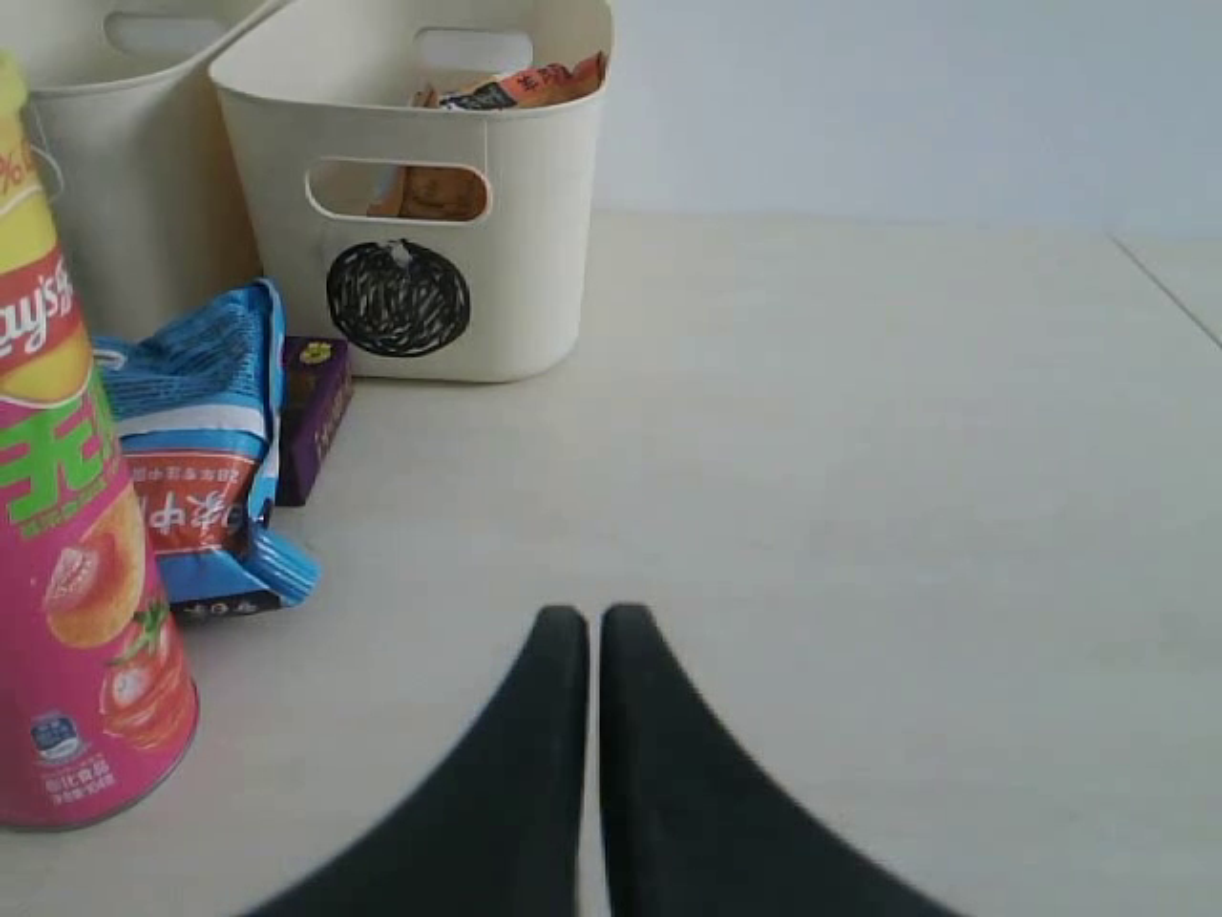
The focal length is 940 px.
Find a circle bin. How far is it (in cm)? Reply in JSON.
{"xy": [319, 81], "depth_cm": 54.4}
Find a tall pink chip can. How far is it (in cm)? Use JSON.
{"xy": [100, 707], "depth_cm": 25.2}
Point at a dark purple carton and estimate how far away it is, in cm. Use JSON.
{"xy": [316, 362], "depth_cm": 43.1}
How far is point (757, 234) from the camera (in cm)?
63.7
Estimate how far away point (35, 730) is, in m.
0.245
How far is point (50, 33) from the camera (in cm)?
57.4
